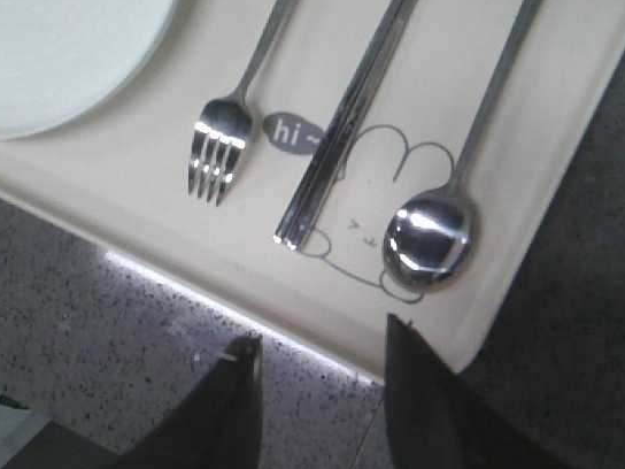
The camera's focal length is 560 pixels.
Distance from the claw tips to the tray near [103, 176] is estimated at 20 centimetres.
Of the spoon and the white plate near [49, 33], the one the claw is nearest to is the spoon.
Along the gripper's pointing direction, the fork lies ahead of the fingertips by 15 centimetres.
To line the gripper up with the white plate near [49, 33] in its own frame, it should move 13 centimetres left and 6 centimetres up.
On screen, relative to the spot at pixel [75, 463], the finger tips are higher.
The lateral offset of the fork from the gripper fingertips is 5 centimetres left.
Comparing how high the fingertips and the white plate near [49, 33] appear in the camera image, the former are lower.
